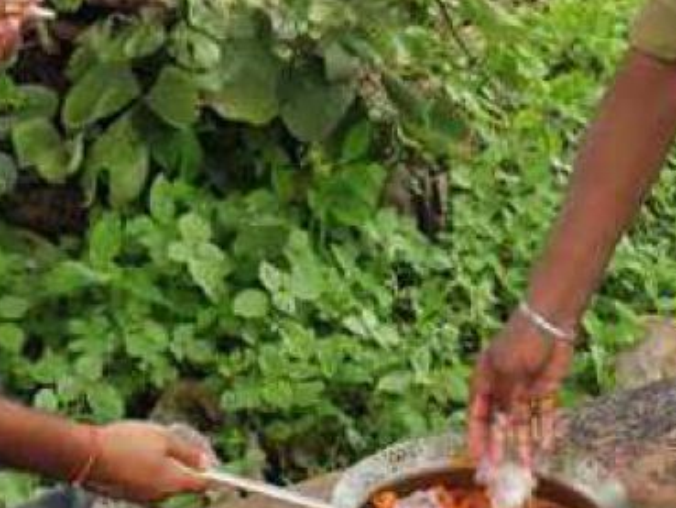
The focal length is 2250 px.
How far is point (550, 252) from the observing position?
3.48 metres

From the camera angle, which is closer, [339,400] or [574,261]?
[574,261]

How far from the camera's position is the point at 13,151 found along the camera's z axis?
463 cm

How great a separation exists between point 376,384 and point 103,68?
837 mm

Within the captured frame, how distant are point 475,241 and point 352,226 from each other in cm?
32

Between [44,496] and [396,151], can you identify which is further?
[396,151]

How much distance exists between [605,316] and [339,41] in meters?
0.79

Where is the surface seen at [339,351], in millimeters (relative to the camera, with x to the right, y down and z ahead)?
(3, 182, 4249)

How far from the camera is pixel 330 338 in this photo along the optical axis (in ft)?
14.1

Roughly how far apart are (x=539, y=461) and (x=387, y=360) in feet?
2.91

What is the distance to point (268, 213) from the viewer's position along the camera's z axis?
14.8 ft

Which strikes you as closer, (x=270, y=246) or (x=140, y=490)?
(x=140, y=490)

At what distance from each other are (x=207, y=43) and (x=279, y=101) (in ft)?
0.67

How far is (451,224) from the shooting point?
4.86 meters

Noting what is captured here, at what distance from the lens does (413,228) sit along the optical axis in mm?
4744

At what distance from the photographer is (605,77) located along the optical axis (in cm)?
580

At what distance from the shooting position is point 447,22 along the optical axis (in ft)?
16.1

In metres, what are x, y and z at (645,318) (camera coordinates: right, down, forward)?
(0.63, 0.13, 4.62)

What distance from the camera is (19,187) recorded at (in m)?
4.65

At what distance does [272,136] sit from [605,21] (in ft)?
5.92

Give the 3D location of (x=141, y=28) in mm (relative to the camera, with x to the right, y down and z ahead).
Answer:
(-390, -448, 4457)
